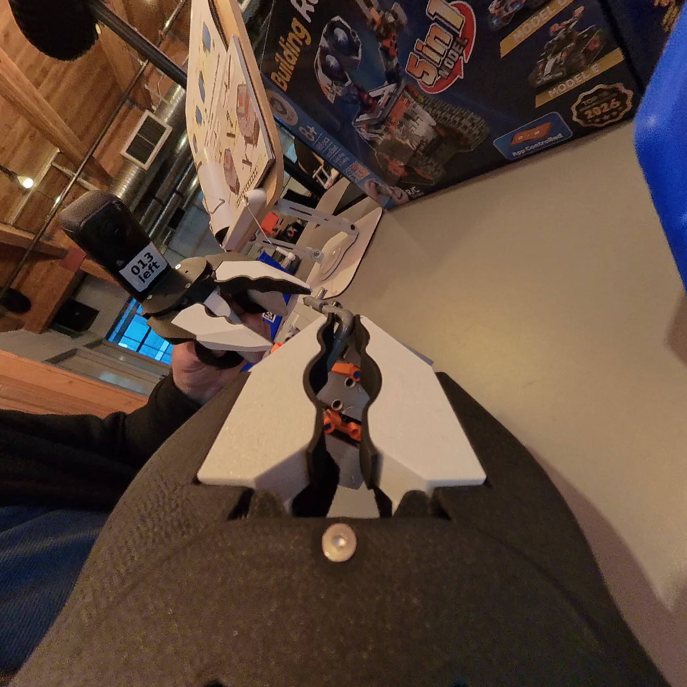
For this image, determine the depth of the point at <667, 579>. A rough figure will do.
Around 10 cm.
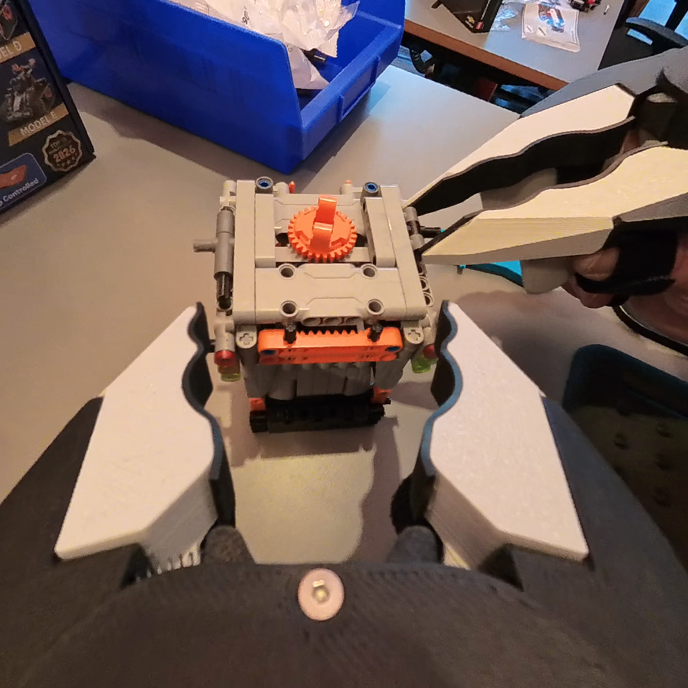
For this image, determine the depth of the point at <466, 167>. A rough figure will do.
Around 16 cm.
